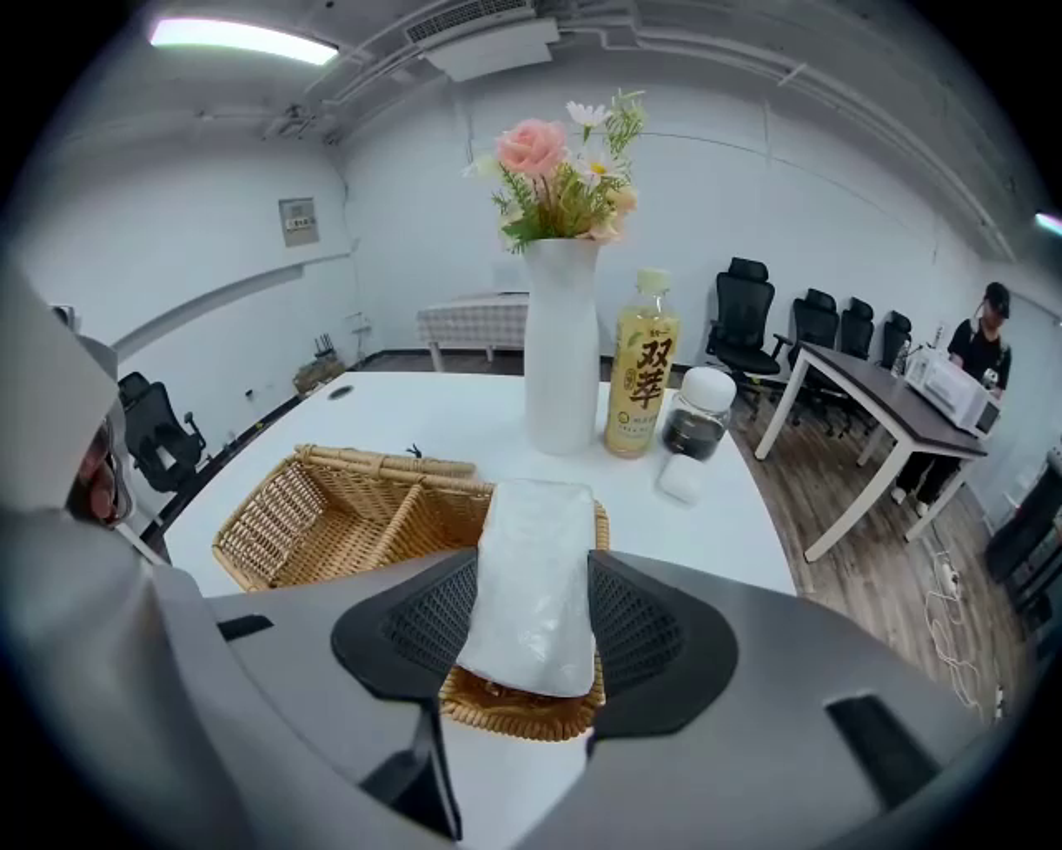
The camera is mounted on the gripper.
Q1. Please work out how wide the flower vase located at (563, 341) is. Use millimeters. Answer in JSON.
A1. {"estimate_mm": 79}

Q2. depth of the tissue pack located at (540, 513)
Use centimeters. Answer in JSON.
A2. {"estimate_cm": 11.9}

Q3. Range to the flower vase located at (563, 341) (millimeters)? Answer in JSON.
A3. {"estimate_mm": 241}

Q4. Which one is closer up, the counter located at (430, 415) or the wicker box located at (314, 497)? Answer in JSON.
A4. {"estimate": "wicker box"}

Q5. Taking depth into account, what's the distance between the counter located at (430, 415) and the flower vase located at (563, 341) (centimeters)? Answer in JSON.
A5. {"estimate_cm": 27.0}

